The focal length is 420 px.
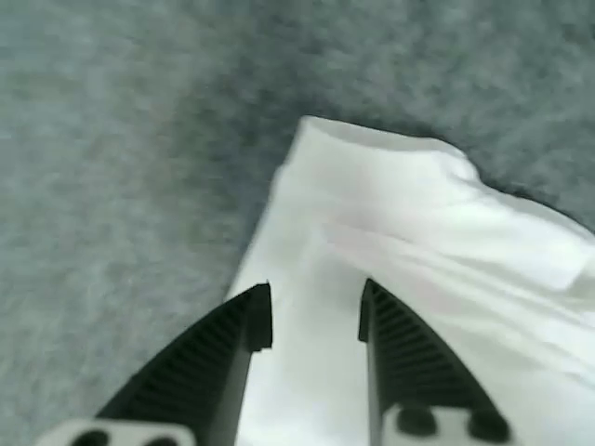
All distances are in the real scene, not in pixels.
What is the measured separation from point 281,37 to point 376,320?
0.116 metres

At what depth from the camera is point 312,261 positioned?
0.547 ft

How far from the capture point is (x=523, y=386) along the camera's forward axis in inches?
6.01

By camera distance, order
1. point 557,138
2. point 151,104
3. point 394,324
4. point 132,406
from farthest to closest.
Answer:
point 151,104 > point 557,138 > point 394,324 > point 132,406

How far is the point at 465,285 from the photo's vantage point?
0.153 meters

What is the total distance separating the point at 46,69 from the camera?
0.195m

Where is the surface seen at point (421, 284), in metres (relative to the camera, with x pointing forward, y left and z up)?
(0.152, -0.046, -0.022)

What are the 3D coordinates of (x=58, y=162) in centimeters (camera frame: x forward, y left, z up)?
(19.7, 11.1, 2.9)

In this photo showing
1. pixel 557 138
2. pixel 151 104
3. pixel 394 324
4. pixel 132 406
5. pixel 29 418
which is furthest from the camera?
pixel 29 418

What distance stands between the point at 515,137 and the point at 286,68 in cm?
8.9

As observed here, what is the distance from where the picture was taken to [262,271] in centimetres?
17.4

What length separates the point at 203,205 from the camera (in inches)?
7.09

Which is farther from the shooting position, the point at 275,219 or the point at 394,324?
the point at 275,219

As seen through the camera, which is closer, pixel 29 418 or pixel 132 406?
pixel 132 406

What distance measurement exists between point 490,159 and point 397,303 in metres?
0.068

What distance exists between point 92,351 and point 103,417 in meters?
0.141

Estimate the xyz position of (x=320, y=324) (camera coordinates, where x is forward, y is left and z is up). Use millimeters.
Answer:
(169, -10, -41)

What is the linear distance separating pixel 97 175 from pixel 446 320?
0.162 meters

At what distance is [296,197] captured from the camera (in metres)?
0.166

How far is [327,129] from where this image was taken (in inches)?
6.34

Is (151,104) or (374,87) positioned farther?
(151,104)

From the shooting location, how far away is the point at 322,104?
0.164 metres
